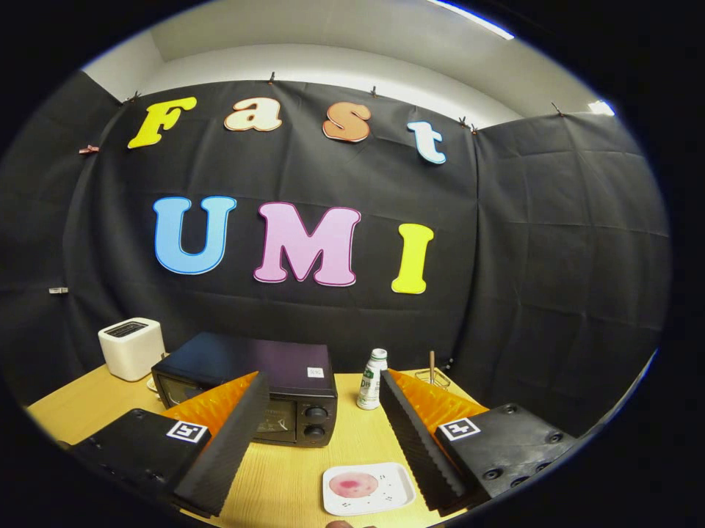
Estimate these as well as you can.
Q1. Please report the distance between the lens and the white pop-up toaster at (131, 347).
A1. 0.374 meters

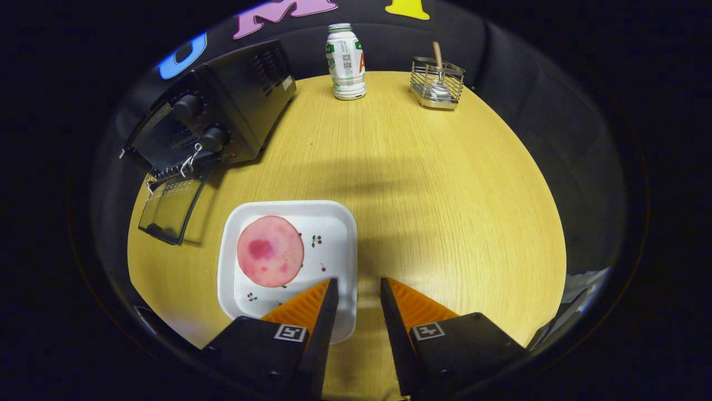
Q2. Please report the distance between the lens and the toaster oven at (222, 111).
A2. 0.131 meters

